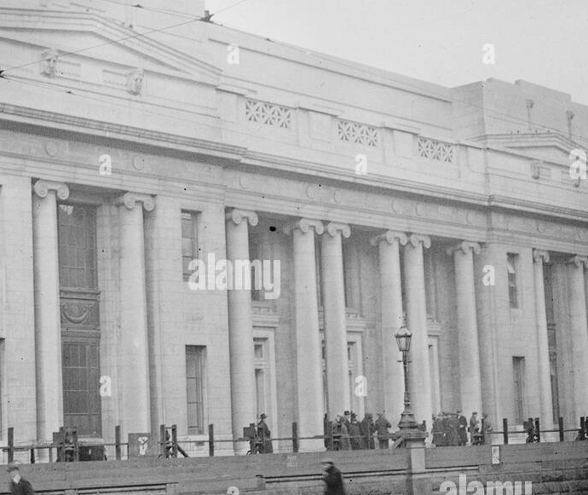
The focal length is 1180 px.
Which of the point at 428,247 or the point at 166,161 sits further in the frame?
the point at 428,247

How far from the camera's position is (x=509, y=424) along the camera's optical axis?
176ft

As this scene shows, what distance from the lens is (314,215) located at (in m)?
45.5

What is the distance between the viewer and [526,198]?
55.6m

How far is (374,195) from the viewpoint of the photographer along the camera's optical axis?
158ft

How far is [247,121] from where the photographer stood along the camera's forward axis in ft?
142

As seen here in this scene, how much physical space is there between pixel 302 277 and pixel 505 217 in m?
13.6

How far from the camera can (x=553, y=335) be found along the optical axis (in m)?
58.7

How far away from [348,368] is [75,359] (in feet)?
44.2

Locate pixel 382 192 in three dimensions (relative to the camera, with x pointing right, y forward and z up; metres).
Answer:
(3.58, 48.39, 2.24)

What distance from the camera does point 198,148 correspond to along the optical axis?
3946 cm

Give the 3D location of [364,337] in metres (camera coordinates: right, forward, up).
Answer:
(2.95, 49.51, -3.79)

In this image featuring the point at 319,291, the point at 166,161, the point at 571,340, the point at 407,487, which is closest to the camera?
the point at 407,487

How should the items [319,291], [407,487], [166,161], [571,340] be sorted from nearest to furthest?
[407,487]
[166,161]
[319,291]
[571,340]

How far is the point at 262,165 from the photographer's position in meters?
43.0

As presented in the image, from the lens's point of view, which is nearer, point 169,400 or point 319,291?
point 169,400

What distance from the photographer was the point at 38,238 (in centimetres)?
3567

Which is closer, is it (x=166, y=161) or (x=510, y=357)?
(x=166, y=161)

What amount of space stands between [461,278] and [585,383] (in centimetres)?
1005

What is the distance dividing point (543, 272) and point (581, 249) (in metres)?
2.40

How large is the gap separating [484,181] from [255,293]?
45.8 feet

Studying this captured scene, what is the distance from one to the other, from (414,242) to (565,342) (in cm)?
1296

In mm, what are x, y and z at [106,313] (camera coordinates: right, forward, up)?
(-6039, 37746, -2112)
